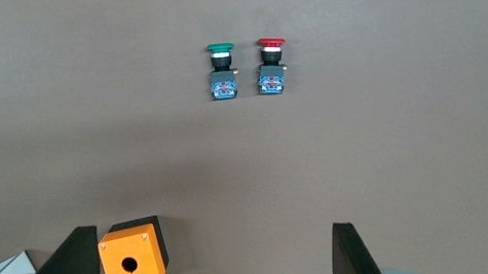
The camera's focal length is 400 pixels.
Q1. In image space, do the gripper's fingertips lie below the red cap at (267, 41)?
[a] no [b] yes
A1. b

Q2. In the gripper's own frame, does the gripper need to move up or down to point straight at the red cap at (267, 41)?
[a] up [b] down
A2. a

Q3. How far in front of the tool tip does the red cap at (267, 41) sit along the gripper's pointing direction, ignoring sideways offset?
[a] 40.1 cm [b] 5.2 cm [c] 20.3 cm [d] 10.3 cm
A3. a

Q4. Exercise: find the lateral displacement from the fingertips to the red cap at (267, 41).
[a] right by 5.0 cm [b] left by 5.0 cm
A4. a

